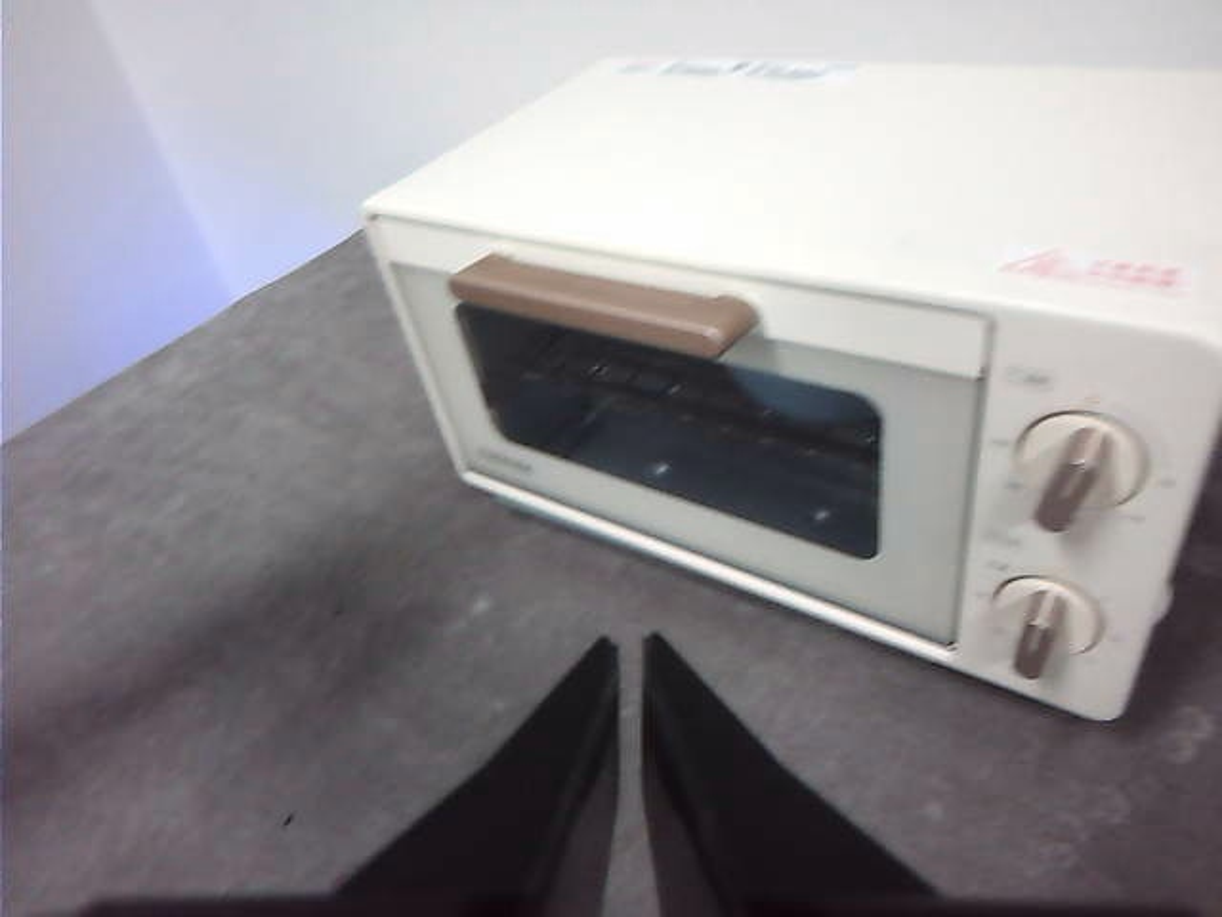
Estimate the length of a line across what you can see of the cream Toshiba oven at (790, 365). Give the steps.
True size ≈ 27.8 cm
Edges: (785, 604), (798, 64)
Apparent size = √((798 - 785)² + (604 - 64)²) = 540 px
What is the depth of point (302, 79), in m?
0.894
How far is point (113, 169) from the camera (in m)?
0.981
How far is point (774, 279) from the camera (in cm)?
29.9
